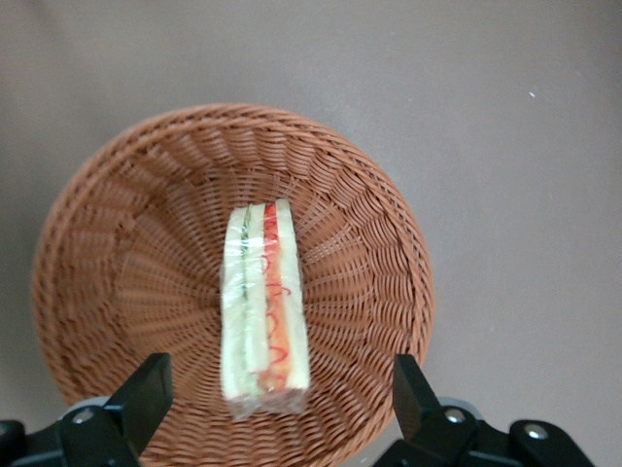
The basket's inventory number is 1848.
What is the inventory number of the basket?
The basket's inventory number is 1848.
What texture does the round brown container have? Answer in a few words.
Woven wicker texture
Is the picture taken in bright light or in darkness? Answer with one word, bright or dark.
Bright
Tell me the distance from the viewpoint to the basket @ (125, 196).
28.6 centimetres
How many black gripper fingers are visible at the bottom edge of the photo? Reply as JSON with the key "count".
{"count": 2}
